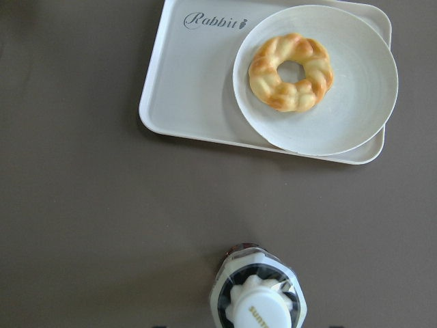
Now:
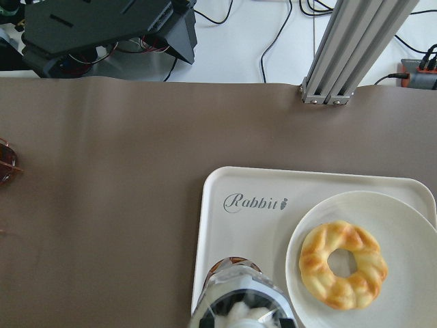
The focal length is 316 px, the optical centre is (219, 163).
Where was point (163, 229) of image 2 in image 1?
[122, 40]
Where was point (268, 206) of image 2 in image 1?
[227, 25]
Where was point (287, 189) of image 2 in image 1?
[248, 11]
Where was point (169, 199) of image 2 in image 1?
[131, 15]
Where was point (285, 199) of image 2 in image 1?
[245, 20]
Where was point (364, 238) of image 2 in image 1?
[314, 46]
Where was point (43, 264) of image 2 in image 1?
[3, 65]
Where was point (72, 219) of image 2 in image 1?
[35, 28]
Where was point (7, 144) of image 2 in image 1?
out of view
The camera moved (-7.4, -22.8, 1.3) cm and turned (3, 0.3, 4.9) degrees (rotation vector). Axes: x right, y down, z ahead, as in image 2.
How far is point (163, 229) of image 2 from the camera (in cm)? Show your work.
In image 1: (122, 40)
Lens distortion: small
Corrected for the turn = (122, 40) rotated by (-3, -0.3, -4.9) degrees = (113, 67)
Parallax in y = 67 - 229 = -162 px
Pixels from centre = 67 - 163 = -96 px
Depth = (focal length * move down - pixels from centre * move ahead) / parallax = (316 * (-22.8) - (-96) * 1.3) / (-162) = (-7204.8 - (-124.8)) / (-162) = -7080 / (-162) = 43.7 cm
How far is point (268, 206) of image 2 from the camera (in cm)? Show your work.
In image 1: (227, 25)
Lens distortion: small
Corrected for the turn = (227, 25) rotated by (-3, -0.3, -4.9) degrees = (214, 44)
Parallax in y = 44 - 206 = -162 px
Pixels from centre = 44 - 163 = -119 px
Depth = (focal length * move down - pixels from centre * move ahead) / parallax = (316 * (-22.8) - (-119) * 1.3) / (-162) = (-7204.8 - (-154.7)) / (-162) = -7050.1 / (-162) = 43.5 cm
